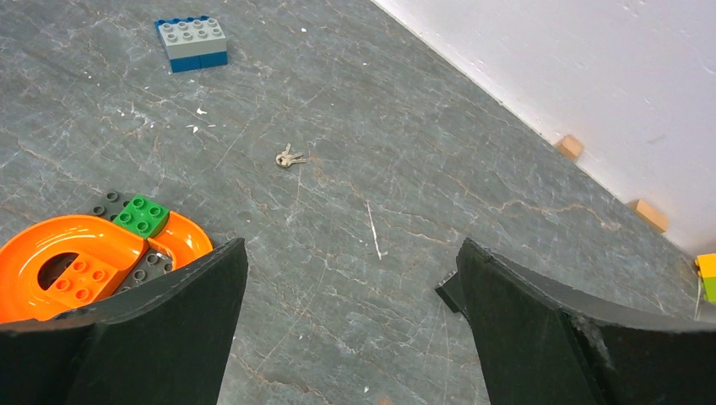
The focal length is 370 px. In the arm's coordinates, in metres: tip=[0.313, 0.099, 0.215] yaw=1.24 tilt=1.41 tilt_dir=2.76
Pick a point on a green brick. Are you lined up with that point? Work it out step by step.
Green brick: pixel (143, 217)
Spot straight below the gripper: (290, 333)
Gap right in the picture ≈ -0.134 m
Gap up in the picture ≈ 0.082 m
Picture right, in the arm's axes = (cos(yaw), sin(yaw)) = (cos(1.24), sin(1.24)) = (0.325, 0.946)
Picture up, in the arm's axes = (-sin(yaw), cos(yaw)) = (-0.946, 0.325)
Move = gap right * picture right + gap up * picture up = -0.134 * (0.325, 0.946) + 0.082 * (-0.946, 0.325) = (-0.121, -0.100) m
New position = tip + move = (0.313, 0.099) + (-0.121, -0.100) = (0.192, -0.001) m
Distance to move = sqrt((-0.121)^2 + (-0.100)^2) = 0.157 m
Lined up (within 0.02 m)? 0.157 >= 0.02, so no
